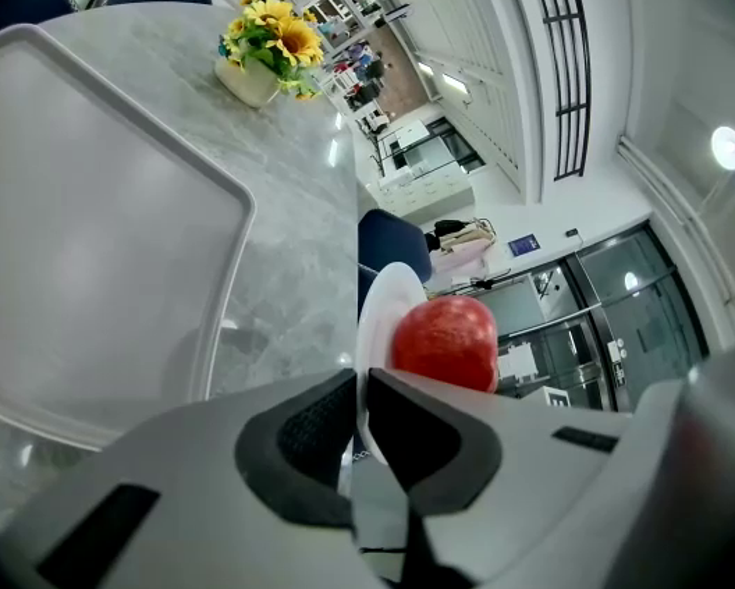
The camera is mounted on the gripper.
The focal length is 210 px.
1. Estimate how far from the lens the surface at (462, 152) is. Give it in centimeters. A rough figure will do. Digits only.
398
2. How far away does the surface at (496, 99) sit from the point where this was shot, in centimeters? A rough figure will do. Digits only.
213
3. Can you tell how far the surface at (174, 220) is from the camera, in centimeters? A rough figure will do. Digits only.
14
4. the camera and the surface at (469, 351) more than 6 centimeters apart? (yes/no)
Yes
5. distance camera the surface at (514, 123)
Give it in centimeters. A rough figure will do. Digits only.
201
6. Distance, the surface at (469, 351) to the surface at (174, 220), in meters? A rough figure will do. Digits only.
0.26
